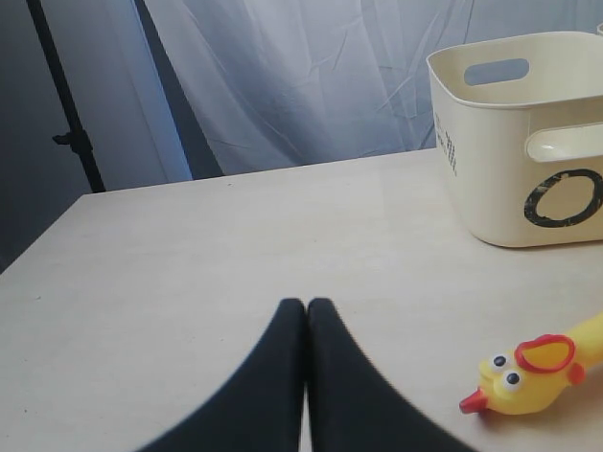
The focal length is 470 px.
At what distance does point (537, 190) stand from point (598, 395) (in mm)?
164

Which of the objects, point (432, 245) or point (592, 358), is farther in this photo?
point (432, 245)

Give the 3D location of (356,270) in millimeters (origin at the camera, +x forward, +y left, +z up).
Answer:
(461, -53, -43)

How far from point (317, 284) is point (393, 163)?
27.4 centimetres

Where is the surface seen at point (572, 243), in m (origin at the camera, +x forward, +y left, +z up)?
(0.439, -0.249, -0.016)

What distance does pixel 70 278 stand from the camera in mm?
540

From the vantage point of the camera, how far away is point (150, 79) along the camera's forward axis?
1028 millimetres

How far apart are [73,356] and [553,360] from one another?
1.240 feet

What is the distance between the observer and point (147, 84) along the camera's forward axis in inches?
40.79

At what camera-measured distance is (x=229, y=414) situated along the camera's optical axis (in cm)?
6.9

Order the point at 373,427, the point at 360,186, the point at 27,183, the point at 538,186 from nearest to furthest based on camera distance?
1. the point at 373,427
2. the point at 538,186
3. the point at 360,186
4. the point at 27,183

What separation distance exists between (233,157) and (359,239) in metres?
0.571

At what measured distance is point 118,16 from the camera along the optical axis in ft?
3.113

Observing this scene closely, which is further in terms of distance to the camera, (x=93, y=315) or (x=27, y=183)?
(x=27, y=183)

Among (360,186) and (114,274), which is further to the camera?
(360,186)

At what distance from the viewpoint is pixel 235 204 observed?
0.630 meters

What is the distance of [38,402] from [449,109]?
0.431m

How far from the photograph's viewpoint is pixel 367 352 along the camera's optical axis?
14.53 inches

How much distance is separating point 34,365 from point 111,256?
6.60 inches

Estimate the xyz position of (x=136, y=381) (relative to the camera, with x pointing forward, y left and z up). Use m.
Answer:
(0.387, 0.132, -0.124)

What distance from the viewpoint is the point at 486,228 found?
44.2 centimetres

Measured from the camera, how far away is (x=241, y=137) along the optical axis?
38.10 inches

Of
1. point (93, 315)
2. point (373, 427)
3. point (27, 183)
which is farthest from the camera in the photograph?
point (27, 183)
